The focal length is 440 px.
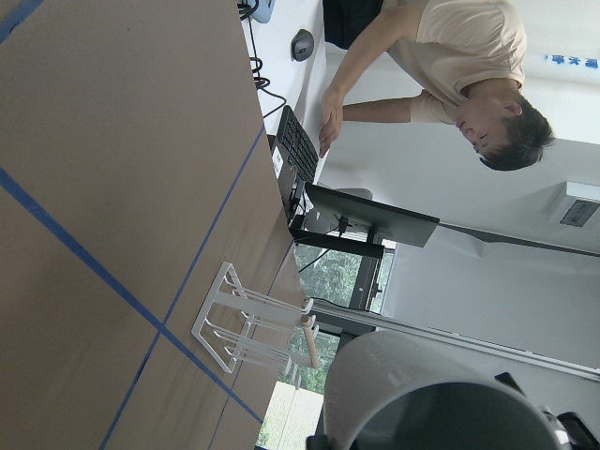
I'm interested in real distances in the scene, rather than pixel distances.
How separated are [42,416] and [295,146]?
0.995 m

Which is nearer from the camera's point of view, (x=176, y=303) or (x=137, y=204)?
(x=137, y=204)

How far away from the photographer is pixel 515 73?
1.256m

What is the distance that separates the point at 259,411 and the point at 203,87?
920 millimetres

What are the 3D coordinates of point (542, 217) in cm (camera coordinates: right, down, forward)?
(145.6, -6.3, 262.2)

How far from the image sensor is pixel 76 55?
360 millimetres

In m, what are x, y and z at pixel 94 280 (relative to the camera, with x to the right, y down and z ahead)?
(-0.208, 0.054, 0.440)

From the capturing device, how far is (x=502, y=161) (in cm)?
127.0

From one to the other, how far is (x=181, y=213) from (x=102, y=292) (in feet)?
0.516

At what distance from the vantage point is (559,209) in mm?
2392

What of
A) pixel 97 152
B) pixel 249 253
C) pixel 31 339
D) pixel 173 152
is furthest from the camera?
pixel 249 253

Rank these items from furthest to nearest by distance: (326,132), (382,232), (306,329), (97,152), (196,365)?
(326,132) > (382,232) > (196,365) > (306,329) > (97,152)

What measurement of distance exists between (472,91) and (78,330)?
124.2 cm

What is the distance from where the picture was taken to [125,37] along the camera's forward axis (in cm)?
41.0

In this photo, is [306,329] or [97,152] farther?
[306,329]

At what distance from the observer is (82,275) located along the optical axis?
0.422 metres

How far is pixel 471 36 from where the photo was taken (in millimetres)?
1204

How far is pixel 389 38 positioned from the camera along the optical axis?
1.263m

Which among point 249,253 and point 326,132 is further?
point 326,132

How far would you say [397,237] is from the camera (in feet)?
4.122

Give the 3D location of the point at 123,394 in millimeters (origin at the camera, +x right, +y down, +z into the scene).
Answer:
(-216, 204, 532)

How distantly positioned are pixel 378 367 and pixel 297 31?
1103 mm

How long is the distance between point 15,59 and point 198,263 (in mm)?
387
